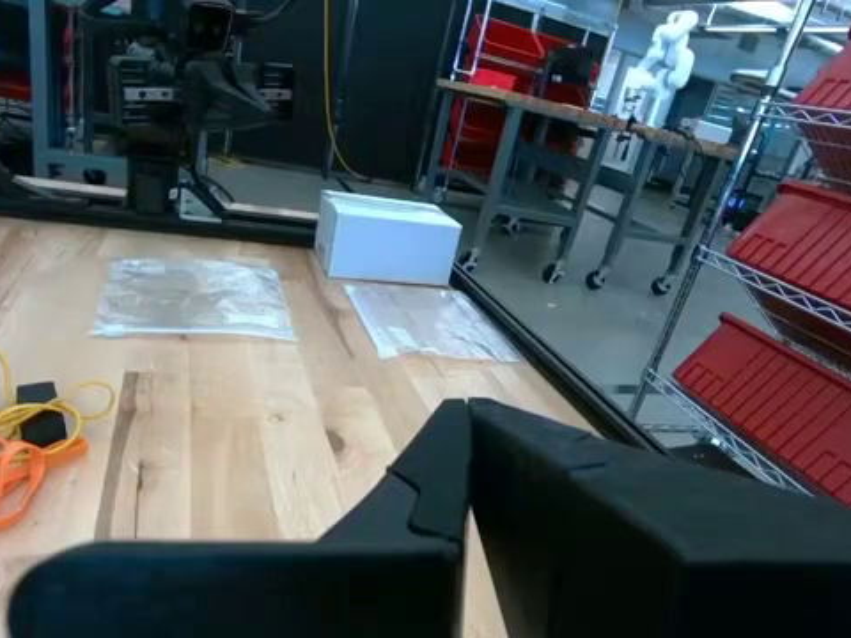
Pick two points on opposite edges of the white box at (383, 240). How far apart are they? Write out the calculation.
Physical span: about 16.4 cm
Endpoints: (318, 232), (453, 250)
Span in the image = sqrt((453 - 318)^2 + (250 - 232)^2) = 136 px
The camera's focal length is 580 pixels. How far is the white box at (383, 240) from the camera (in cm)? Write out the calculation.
Distance = focal length * physical span / span in the image = 580 * 16.4 / 136 = 69.9 cm
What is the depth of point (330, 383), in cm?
45.2
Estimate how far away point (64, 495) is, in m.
0.292
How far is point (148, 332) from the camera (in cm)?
46.2
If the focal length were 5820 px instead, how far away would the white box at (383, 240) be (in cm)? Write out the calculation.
Distance = focal length * physical span / span in the image = 5820 * 16.4 / 136 = 701.8 cm
